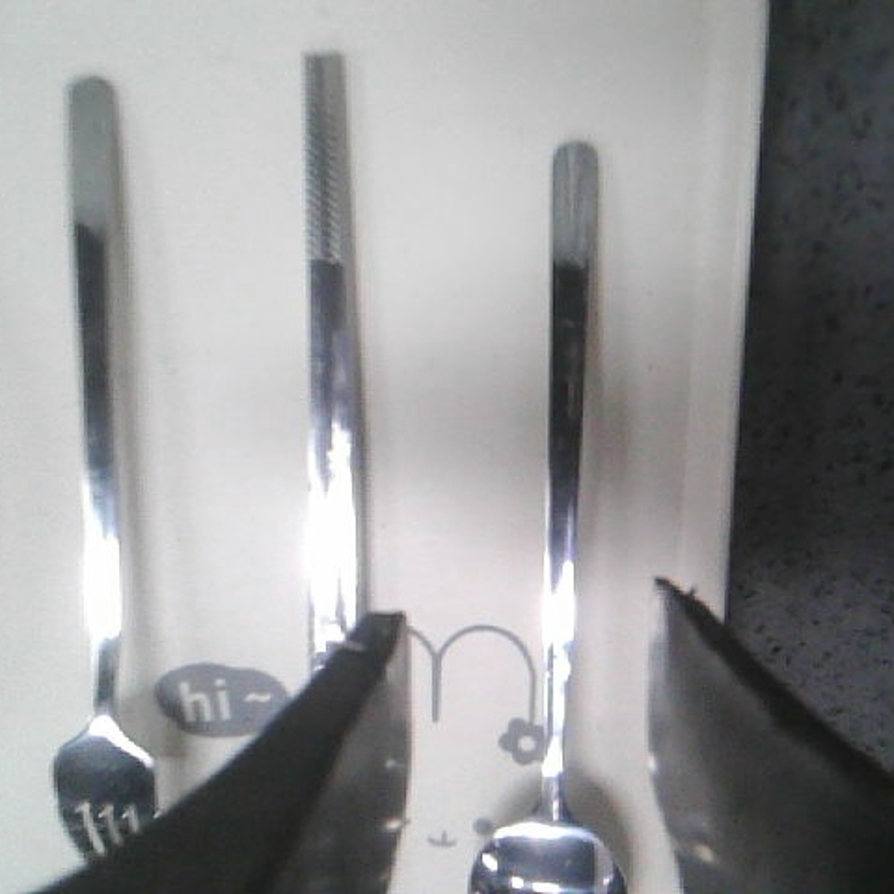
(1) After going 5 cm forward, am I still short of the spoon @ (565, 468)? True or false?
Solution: true
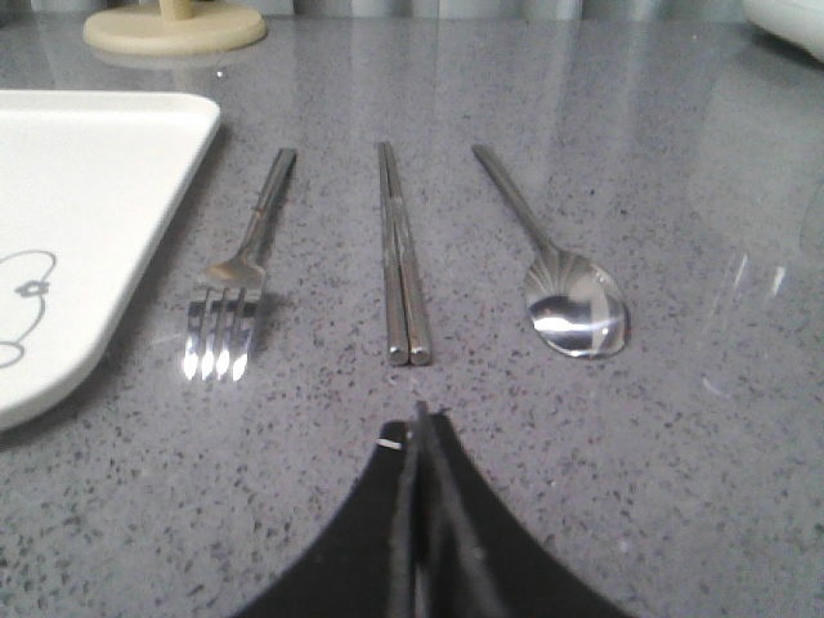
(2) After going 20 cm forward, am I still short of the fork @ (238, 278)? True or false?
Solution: false
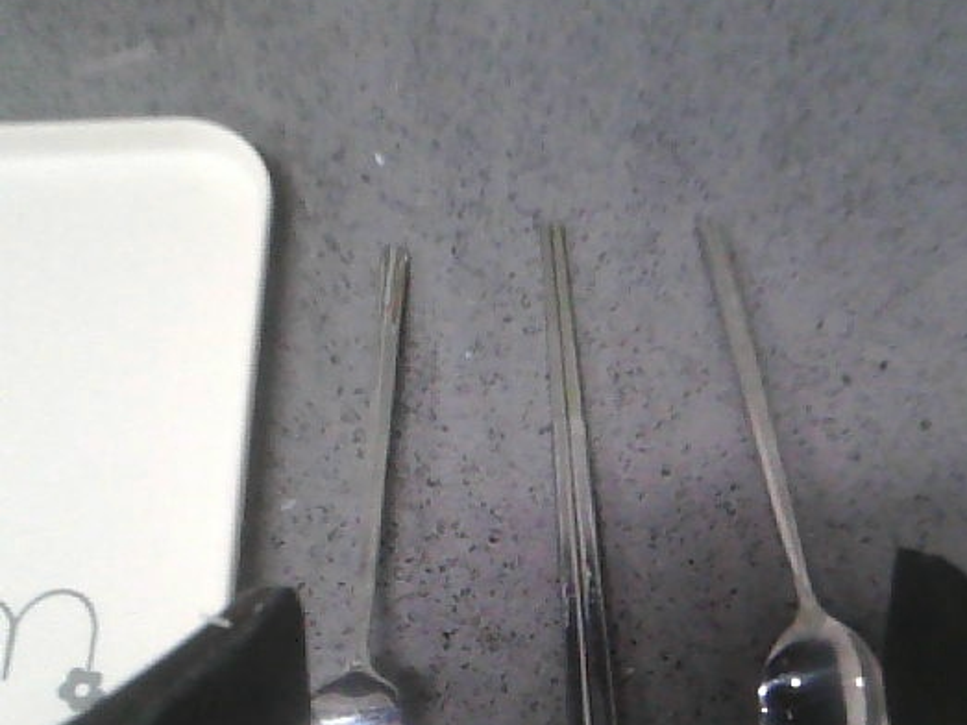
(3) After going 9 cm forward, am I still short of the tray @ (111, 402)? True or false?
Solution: true
